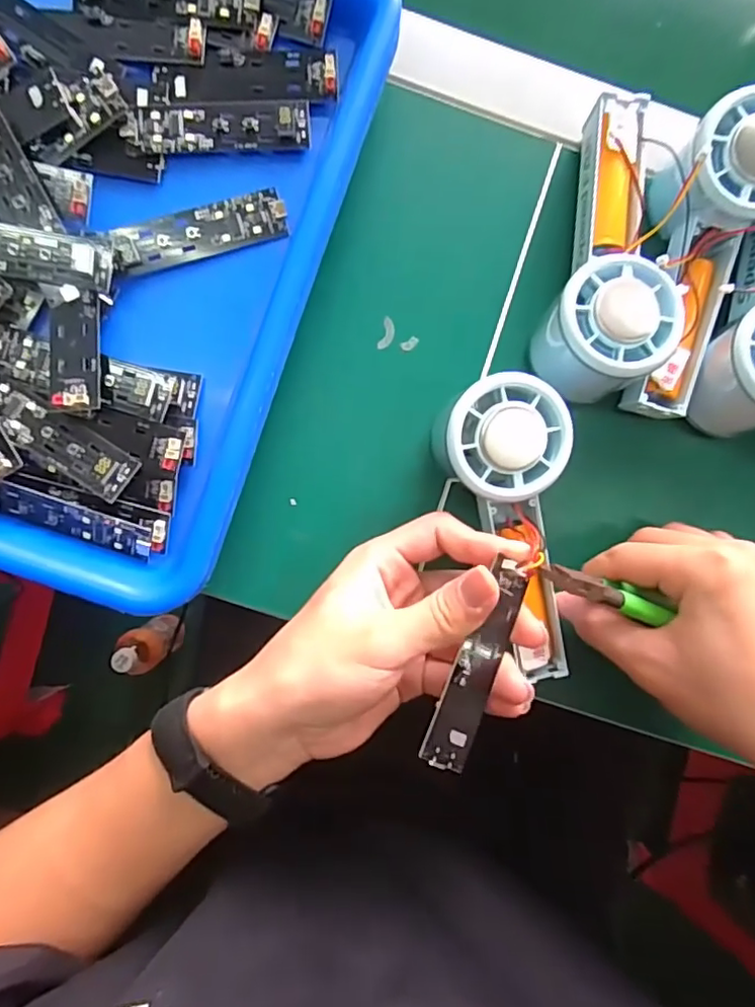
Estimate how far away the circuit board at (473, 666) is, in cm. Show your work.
Edge pixels: (515, 565), (437, 770)
True span ≈ 9.3 cm
Span in pixels = √((515 − 437)² + (770 − 565)²) = 219 px
Focal length ≈ 590 px
Distance from the camera = focal length × true span ÷ span in pixels = 590 × 9.3 ÷ 219 = 25.1 cm
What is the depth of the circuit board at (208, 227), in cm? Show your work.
Edge pixels: (113, 257), (286, 210)
True span ≈ 9.0 cm
Span in pixels = √((286 − 113)² + (257 − 210)²) = 179 px
Distance from the camera = focal length × true span ÷ span in pixels = 590 × 9.0 ÷ 179 = 29.7 cm
